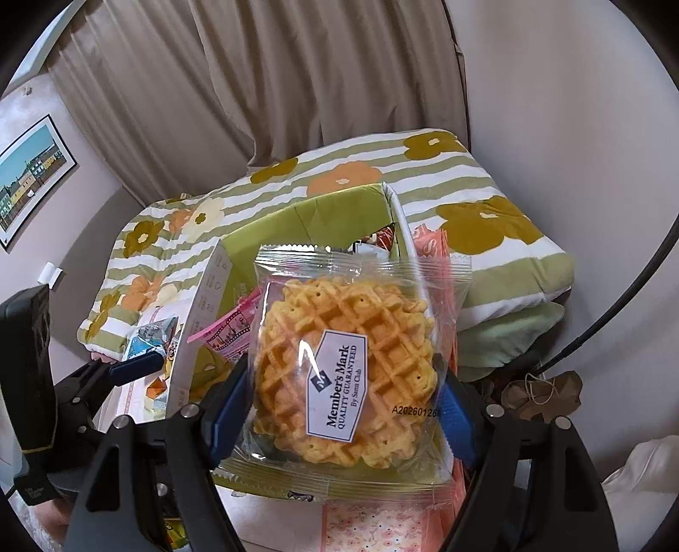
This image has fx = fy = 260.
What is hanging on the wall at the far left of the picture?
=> A framed picture of buildings
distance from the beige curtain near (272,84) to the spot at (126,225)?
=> 1218 mm
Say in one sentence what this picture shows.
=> A robot-style gripper is holding a packaged waffle near an open box in a bedroom.
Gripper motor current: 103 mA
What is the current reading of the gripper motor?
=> 103 mA
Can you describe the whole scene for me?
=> A black gripper holds a clear-wrapped waffle in front of an open yellow-green box with other packaged items in and around it. Behind the box is a bed with striped, flower-patterned bedding. A brownish curtain hangs at the back, and a framed picture is on the wall to the left.
